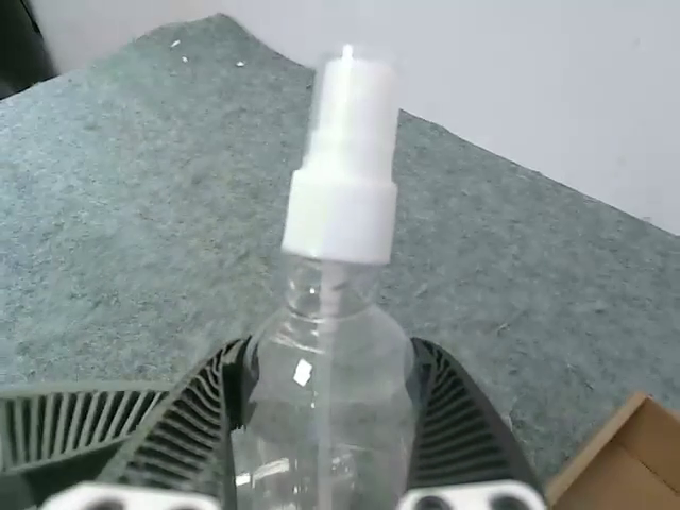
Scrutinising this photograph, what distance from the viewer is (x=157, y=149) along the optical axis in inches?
16.93

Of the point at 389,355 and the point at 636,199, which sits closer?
the point at 389,355

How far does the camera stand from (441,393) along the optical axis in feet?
0.343

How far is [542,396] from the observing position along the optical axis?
0.960 ft

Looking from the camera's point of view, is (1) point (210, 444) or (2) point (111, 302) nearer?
(1) point (210, 444)

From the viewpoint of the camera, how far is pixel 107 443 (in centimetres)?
12.9

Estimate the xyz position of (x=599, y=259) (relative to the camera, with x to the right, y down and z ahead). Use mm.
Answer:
(187, 3, 359)

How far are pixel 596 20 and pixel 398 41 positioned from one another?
0.164 m

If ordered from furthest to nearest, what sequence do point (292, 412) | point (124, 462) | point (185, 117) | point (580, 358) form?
point (185, 117) > point (580, 358) > point (292, 412) > point (124, 462)

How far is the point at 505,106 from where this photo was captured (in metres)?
0.405

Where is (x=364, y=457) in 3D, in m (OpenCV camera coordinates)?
(0.004, 0.048, 0.115)

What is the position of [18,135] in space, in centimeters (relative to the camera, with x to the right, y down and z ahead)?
(-30.6, -11.1, 44.4)

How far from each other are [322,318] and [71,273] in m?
0.304

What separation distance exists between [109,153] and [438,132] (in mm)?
297

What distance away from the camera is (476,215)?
382 mm

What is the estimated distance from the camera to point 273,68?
51.5 centimetres

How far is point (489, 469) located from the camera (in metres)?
0.082

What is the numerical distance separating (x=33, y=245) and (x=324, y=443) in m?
0.344

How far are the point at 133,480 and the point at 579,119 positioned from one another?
0.394 metres

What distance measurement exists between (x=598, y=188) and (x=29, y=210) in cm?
46.3

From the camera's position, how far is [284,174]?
1.346 feet

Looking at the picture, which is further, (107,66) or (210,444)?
(107,66)

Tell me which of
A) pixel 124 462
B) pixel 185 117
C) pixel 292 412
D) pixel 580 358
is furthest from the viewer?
pixel 185 117
